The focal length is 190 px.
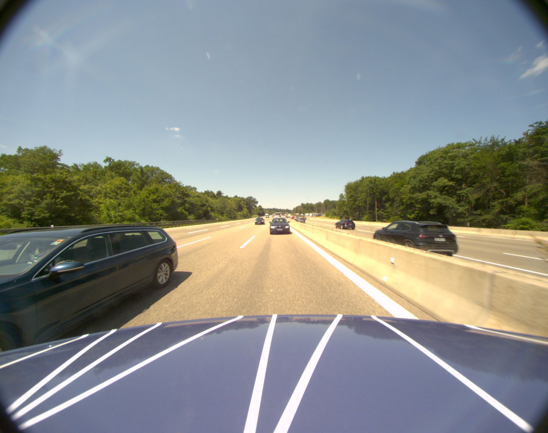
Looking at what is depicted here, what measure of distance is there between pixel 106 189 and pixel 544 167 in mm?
98200

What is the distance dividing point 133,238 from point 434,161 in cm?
7093

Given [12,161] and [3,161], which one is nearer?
[12,161]

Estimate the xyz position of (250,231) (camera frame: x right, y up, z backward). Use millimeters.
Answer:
(-2729, -1451, -21195)

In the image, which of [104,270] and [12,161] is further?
[12,161]

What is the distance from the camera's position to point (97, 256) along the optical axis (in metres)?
3.20

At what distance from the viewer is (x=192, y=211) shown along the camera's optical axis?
57.7 metres

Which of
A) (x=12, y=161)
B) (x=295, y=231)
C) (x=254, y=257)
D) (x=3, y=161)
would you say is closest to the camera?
(x=254, y=257)

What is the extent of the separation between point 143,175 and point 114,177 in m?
8.24

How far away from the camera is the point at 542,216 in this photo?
36.9m

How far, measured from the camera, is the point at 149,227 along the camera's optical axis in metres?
28.6

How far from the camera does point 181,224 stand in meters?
39.4

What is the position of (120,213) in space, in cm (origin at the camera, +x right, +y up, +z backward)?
(-2481, 81, -3096)

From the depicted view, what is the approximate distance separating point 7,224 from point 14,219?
4050mm

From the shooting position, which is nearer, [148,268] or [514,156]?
[148,268]

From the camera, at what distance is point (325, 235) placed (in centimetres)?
941

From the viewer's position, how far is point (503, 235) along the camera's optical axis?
5768 mm

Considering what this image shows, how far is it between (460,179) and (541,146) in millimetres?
18206

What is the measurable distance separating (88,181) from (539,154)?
96.7 metres

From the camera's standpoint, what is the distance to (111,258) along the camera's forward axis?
3209 mm

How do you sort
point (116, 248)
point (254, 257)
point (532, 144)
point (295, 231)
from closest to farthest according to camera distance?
1. point (116, 248)
2. point (254, 257)
3. point (295, 231)
4. point (532, 144)

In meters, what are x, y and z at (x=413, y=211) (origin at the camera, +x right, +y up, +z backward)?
(49.60, 2.40, -69.01)

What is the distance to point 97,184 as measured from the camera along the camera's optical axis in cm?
4550
